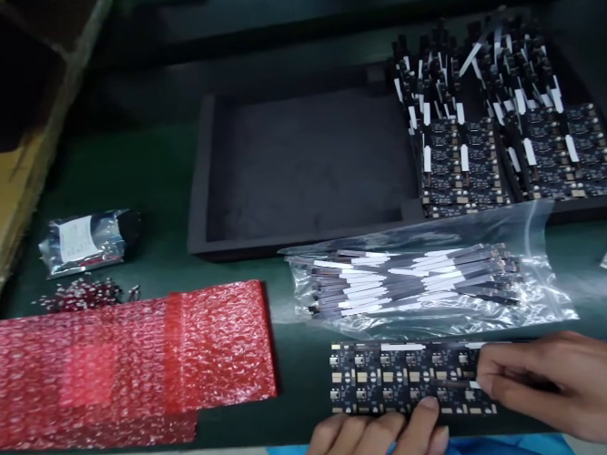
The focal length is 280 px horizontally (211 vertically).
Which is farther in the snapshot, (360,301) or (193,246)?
(193,246)

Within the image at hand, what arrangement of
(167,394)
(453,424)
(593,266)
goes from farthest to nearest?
(167,394), (593,266), (453,424)

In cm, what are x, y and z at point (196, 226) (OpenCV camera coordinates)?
(-10.1, 0.1, 30.6)

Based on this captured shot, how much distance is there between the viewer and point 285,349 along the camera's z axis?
0.831ft

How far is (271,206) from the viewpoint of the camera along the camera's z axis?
12.80 inches

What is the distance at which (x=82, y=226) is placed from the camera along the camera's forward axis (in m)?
0.368

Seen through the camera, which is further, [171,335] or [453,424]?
[171,335]

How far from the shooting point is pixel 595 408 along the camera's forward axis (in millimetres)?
109

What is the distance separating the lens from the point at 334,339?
0.242 meters

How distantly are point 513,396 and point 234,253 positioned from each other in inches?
10.63

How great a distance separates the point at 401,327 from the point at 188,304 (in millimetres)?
211

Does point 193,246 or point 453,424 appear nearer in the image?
point 453,424

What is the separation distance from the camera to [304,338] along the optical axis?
25.2cm

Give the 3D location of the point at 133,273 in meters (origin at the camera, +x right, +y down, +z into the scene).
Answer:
(-0.188, 0.071, 0.354)

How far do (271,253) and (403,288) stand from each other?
0.134m

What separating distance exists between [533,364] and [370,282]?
14.8 cm

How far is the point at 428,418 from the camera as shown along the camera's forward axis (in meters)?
0.166

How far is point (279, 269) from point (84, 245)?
0.220 metres

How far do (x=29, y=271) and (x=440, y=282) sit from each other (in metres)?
0.482

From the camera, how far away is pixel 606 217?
24.4 centimetres

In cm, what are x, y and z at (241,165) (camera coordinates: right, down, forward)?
(-6.8, -9.3, 37.2)

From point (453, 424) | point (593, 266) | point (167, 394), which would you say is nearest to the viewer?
point (453, 424)

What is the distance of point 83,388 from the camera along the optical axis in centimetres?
28.8
